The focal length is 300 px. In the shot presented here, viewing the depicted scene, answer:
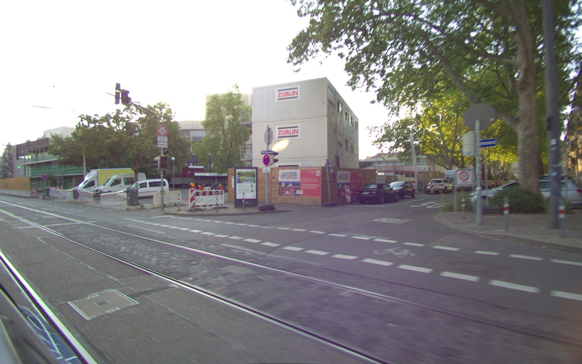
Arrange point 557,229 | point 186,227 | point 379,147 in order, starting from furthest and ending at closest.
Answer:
point 379,147, point 186,227, point 557,229

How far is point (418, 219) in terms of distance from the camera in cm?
1191

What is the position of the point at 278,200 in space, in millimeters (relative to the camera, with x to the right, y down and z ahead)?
(-589, 1352, 21146)

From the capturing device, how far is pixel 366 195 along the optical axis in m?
19.9

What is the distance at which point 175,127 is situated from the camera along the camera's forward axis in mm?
47941

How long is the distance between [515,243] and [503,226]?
7.43 ft

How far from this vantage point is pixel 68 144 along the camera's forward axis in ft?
125

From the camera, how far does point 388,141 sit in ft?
156

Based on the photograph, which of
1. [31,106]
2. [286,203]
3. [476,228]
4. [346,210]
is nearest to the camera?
[476,228]

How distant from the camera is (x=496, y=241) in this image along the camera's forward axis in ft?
23.7

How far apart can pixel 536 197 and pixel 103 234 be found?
596 inches

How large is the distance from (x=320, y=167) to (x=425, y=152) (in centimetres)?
4780

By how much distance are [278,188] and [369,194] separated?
6.20 metres

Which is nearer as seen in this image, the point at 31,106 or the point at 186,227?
the point at 186,227

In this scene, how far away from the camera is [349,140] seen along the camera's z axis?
96.6 ft

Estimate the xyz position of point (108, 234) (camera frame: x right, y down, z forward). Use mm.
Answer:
(-5388, 1571, 9158)

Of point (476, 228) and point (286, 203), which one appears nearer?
point (476, 228)

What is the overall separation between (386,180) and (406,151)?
28255 mm

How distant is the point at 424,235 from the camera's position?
8.25 metres

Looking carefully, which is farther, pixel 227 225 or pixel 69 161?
pixel 69 161

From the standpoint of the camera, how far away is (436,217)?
1241cm

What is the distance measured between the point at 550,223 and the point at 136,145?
34.4m

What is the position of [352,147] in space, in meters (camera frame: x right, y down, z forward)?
(6.79, -3.37, 31.34)
